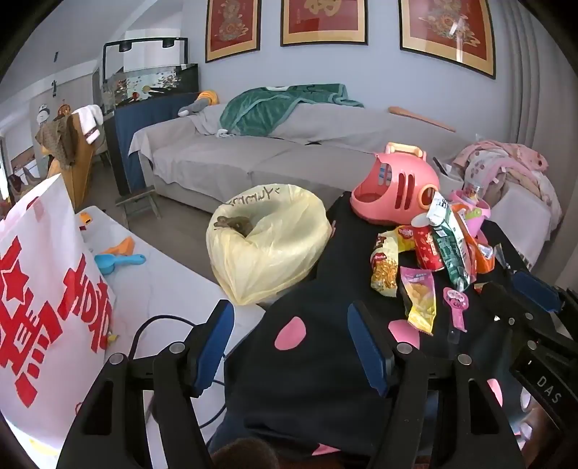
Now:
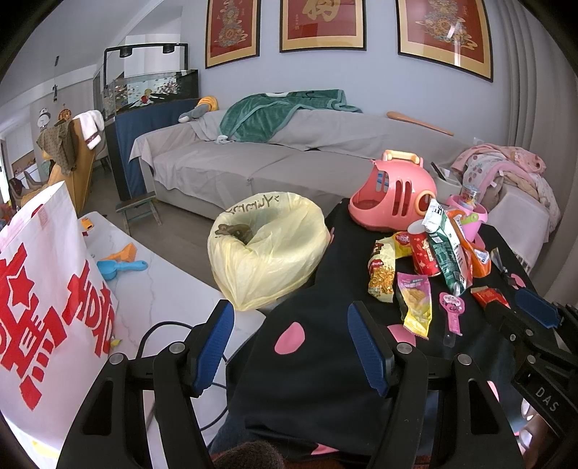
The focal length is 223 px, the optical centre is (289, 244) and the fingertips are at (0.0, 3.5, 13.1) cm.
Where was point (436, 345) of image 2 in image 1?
[440, 341]
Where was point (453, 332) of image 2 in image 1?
[457, 328]
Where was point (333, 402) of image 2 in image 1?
[335, 400]
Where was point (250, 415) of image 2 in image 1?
[249, 414]
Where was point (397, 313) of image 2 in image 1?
[401, 307]
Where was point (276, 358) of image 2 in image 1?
[276, 354]
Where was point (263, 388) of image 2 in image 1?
[263, 385]
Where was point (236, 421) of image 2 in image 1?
[235, 420]
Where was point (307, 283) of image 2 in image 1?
[309, 276]
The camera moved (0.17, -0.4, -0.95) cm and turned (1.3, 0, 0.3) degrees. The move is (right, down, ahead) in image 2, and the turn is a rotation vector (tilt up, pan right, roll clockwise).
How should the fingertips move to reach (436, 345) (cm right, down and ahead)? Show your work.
Match in image 1: (440, 341)
Lens distortion: too large to triangulate
Depth ≈ 22.7 cm
Right of the camera ≈ 19.7 cm
Down from the camera ≈ 13.6 cm
Offset = (right, down, depth) − fingertips = (19.7, 13.6, 22.7) − (0.0, 3.5, 13.1) = (19.7, 10.1, 9.6) cm
Would closing now pinch that exact spot? no
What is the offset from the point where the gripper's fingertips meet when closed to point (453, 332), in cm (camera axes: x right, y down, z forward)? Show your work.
Match in image 1: (457, 328)
Lens distortion: too large to triangulate
Depth ≈ 22.1 cm
Right of the camera ≈ 22.1 cm
Down from the camera ≈ 11.9 cm
Offset = (right, down, depth) − fingertips = (22.1, 11.9, 22.1) − (0.0, 3.5, 13.1) = (22.1, 8.4, 9.0) cm
Would closing now pinch that exact spot? no
